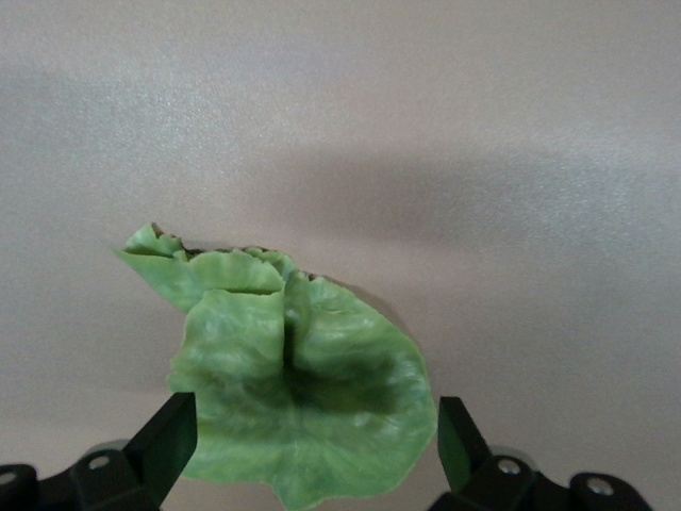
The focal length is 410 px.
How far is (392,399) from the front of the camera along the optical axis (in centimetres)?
16.9

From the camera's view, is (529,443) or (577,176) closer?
(577,176)

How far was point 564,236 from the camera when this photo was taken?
165 mm

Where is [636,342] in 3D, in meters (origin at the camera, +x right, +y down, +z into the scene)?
(0.126, 0.035, 0.176)

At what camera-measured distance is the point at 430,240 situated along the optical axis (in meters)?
0.164

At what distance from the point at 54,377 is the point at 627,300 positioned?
0.805 feet

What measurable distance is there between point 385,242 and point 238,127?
0.071 metres

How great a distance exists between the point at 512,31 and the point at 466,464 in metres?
0.146

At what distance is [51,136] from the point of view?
153 millimetres

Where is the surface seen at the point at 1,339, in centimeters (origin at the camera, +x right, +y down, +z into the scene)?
(-14.3, 3.3, 17.1)

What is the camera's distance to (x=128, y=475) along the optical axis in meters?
0.101

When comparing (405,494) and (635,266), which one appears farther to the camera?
(405,494)

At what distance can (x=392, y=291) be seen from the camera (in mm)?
169

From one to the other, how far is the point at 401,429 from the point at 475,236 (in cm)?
8.4

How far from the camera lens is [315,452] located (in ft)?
0.566

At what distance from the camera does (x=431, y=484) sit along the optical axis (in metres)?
0.191

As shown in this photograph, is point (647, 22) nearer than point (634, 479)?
Yes
